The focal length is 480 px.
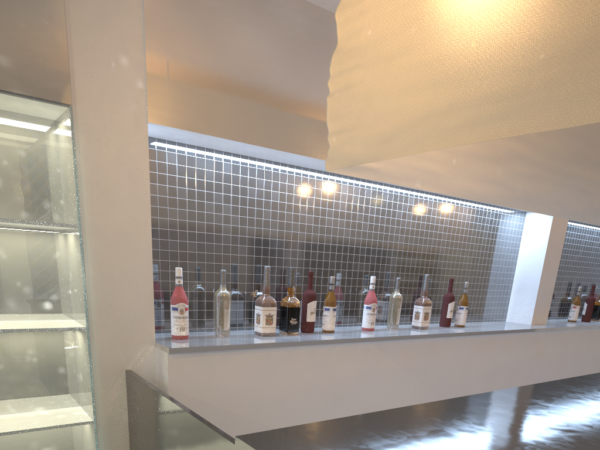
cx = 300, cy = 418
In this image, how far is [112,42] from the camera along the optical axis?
963mm

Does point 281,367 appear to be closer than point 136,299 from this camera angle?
No

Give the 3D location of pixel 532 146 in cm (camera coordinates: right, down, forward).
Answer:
(43, -51, 90)

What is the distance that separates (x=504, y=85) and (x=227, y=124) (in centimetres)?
87

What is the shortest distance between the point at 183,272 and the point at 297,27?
2.12 feet

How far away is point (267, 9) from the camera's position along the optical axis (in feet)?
3.65

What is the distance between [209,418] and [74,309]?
0.40 m

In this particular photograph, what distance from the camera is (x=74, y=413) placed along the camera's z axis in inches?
43.8

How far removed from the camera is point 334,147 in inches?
25.1

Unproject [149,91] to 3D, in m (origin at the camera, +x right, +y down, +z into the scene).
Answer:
(-0.32, -0.69, 1.02)

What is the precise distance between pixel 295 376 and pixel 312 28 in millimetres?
861

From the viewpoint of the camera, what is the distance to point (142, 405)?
1.09 meters

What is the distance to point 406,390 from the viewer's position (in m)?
1.66

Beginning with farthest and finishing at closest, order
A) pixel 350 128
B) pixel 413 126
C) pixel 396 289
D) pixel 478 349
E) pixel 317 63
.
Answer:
pixel 478 349 > pixel 396 289 > pixel 317 63 > pixel 350 128 > pixel 413 126

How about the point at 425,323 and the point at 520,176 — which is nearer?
the point at 520,176

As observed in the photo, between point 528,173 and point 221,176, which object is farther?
point 221,176

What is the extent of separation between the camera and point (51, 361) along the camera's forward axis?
105cm

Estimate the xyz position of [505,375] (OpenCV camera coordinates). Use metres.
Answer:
(0.85, -0.18, 2.00)

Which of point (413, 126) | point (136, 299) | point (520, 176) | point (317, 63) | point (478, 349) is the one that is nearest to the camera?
point (413, 126)

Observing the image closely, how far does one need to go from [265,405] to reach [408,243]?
2.88 feet

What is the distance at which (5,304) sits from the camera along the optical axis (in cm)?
97

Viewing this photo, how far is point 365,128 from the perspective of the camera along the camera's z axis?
0.59 meters

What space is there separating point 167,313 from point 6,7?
65cm
